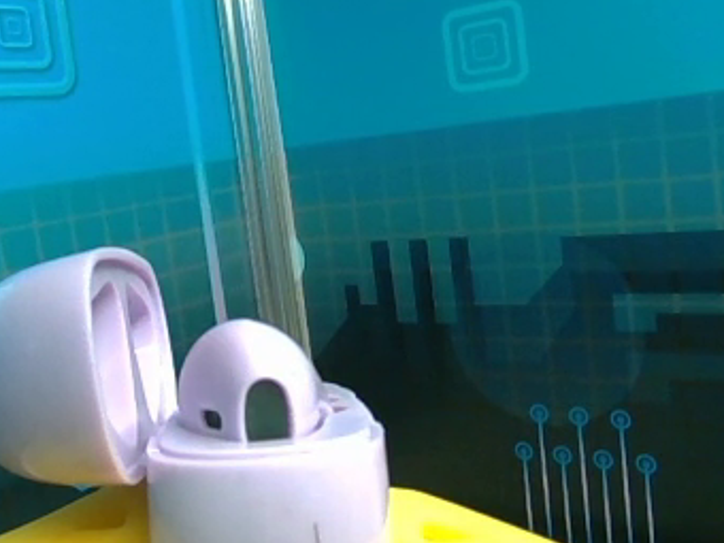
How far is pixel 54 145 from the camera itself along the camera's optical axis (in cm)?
67.9

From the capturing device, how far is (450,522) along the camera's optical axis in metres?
0.07

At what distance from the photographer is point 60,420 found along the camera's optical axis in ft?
0.21

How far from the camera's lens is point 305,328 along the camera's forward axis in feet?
3.00

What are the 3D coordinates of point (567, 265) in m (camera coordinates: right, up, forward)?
(0.181, 0.006, 0.761)

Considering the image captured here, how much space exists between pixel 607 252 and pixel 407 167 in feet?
0.67

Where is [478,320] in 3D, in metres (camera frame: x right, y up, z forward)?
(0.109, -0.046, 0.816)

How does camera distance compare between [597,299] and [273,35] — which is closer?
[597,299]

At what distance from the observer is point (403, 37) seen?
79.1 centimetres

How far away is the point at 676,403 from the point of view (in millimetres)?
739

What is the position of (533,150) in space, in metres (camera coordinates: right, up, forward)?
(0.151, 0.109, 0.755)

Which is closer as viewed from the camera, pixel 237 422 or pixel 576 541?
pixel 237 422

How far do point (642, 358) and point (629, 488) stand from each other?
122mm

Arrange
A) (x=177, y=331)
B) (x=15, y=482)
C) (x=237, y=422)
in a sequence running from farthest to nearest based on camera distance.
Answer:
(x=177, y=331) → (x=15, y=482) → (x=237, y=422)

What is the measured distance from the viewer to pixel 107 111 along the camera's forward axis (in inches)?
28.66

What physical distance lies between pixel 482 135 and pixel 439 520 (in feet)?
2.37

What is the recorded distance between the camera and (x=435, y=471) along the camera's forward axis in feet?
2.87

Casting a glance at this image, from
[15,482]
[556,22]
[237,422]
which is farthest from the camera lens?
[556,22]

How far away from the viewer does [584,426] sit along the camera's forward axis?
78.5cm

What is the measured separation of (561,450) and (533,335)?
0.363 feet

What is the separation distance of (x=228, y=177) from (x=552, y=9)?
0.36 meters

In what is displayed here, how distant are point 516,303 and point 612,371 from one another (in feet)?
0.33

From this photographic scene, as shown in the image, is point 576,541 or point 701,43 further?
point 576,541
